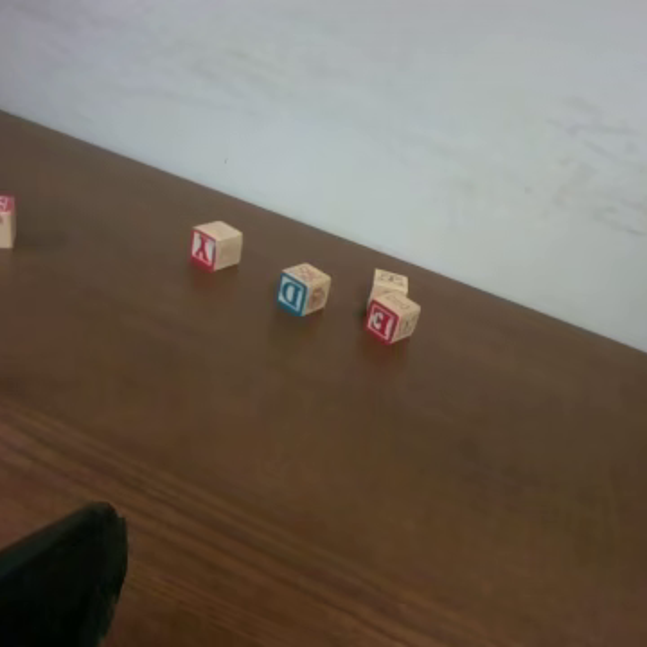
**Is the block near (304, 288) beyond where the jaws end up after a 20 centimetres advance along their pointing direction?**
yes

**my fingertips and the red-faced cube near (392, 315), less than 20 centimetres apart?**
no

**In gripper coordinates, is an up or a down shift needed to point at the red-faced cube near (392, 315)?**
down

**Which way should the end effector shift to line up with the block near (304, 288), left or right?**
left

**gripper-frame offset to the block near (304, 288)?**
8.2 centimetres left, then 9.8 centimetres down, then 36.3 centimetres forward

